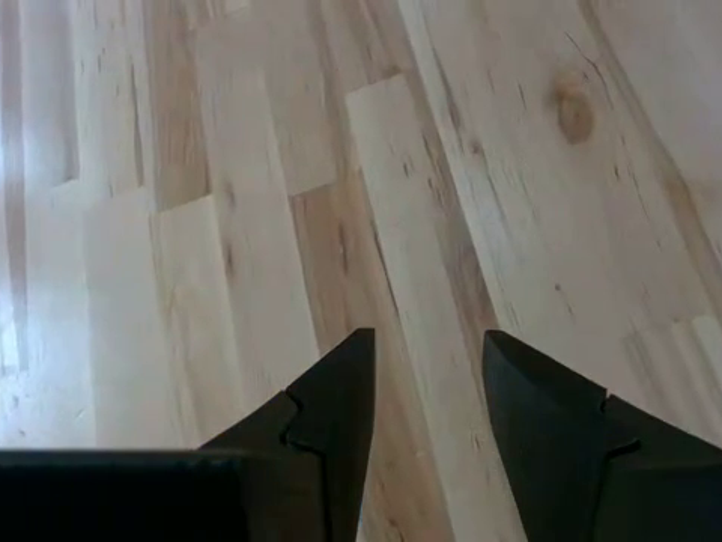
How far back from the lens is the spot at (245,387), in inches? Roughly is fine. Maybe 10 inches.
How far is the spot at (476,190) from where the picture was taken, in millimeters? The camera is 246 millimeters from the spot at (476,190).
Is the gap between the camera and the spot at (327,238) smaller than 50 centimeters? yes
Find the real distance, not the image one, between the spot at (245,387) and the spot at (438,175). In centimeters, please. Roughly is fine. Roughly 15 centimeters.
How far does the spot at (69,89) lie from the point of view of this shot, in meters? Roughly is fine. Close to 0.35 meters.
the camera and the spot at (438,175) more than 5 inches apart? yes
